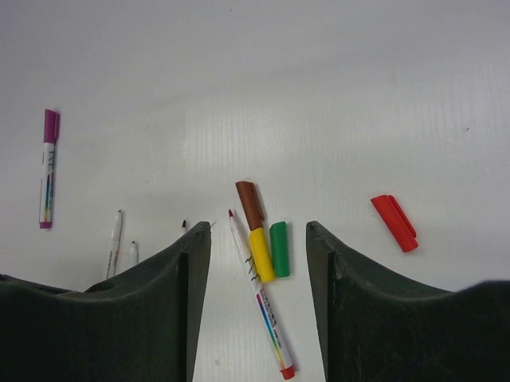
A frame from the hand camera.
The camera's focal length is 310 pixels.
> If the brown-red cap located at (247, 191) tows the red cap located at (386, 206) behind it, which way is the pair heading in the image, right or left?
Left
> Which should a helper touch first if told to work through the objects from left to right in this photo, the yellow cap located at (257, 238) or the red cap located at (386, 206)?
The yellow cap
